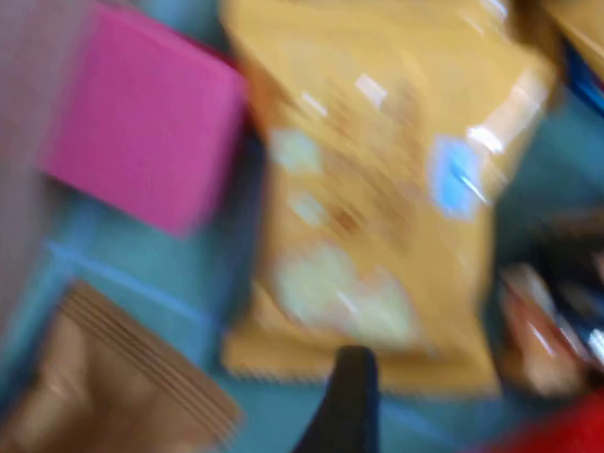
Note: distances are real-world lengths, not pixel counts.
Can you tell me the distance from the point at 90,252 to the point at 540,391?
16.0 cm

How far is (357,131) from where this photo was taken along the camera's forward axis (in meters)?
0.189

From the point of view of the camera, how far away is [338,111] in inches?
7.44

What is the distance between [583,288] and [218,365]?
0.398 feet

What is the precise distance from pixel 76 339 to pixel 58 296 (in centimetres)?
1.8

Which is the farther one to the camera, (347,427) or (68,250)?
(68,250)

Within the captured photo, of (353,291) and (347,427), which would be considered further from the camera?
(353,291)

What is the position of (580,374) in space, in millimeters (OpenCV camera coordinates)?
(89, 47, 210)

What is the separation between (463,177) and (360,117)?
3.4 centimetres

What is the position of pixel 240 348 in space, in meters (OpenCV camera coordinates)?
(-0.020, 0.041, 0.219)

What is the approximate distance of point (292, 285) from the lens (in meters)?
0.207

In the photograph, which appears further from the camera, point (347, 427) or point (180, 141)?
point (180, 141)

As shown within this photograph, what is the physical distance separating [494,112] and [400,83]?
0.091 ft

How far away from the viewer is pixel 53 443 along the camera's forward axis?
0.217 meters

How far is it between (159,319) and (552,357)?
13.1 cm

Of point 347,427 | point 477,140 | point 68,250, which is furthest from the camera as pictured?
point 68,250

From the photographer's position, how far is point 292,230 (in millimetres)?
202

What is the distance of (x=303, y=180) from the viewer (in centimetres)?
19.6

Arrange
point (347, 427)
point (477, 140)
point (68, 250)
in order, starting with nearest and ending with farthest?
point (347, 427) < point (477, 140) < point (68, 250)

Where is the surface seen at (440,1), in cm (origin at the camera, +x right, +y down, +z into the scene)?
(4.0, -6.5, 19.0)

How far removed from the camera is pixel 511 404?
224 millimetres

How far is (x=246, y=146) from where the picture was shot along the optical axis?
23.1 cm

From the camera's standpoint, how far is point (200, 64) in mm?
194
